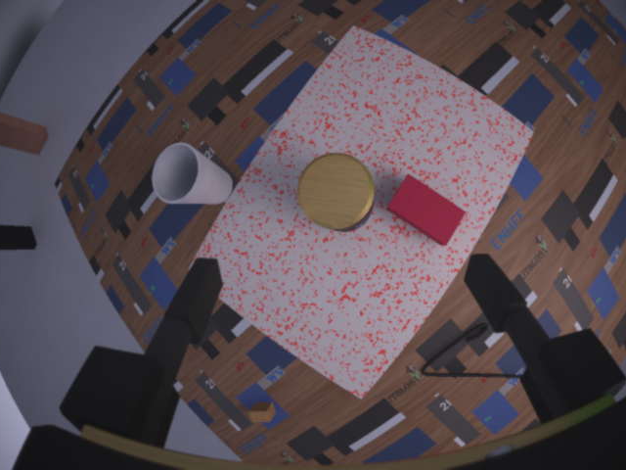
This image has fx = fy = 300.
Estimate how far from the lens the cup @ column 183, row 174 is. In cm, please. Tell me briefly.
The cup @ column 183, row 174 appears at a camera distance of 37.2 cm.

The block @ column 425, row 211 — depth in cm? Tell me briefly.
The block @ column 425, row 211 sits 33.0 cm from the camera.

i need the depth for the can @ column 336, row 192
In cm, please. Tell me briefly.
Looking through the camera, the can @ column 336, row 192 is about 27.4 cm away.

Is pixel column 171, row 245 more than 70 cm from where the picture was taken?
No.

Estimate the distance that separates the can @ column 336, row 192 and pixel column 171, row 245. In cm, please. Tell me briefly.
The Euclidean distance from the can @ column 336, row 192 to pixel column 171, row 245 measures 29.6 cm.

